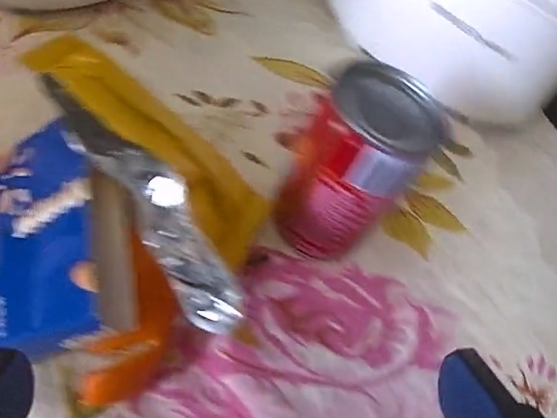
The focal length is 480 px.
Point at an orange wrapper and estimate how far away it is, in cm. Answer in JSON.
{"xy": [137, 345], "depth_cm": 16.9}
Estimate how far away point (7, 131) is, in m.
0.225
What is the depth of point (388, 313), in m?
0.221
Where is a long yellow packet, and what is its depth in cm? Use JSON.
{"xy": [144, 125], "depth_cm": 17.3}
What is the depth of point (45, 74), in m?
0.159
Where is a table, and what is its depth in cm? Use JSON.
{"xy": [530, 226], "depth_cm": 28.7}
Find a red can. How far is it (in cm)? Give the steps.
Location: (349, 163)
Opposite edges: (306, 126), (397, 200)
Span in the image = sqrt((397 - 306)**2 + (200 - 126)**2) = 117 px
Actual span ~ 4.5 cm
Depth = focal length * actual span / span in the image = 480 * 4.5 / 117 = 18.5 cm
